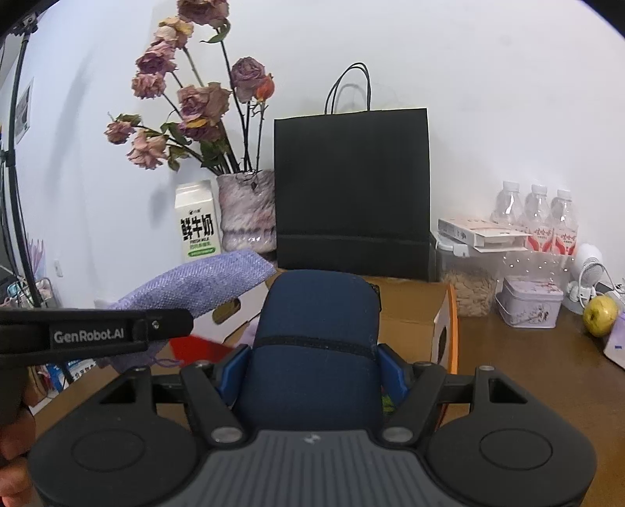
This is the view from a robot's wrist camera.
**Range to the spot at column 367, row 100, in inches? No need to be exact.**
I'd say 16 in.

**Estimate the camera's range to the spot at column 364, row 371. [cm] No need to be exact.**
Depth: 12 cm.

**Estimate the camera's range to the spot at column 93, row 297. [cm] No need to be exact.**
Around 98 cm.

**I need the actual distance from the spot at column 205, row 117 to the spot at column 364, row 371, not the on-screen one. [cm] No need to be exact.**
About 41 cm apart.

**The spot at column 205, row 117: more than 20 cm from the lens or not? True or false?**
true

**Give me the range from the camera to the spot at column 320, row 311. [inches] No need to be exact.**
Depth: 6 in.

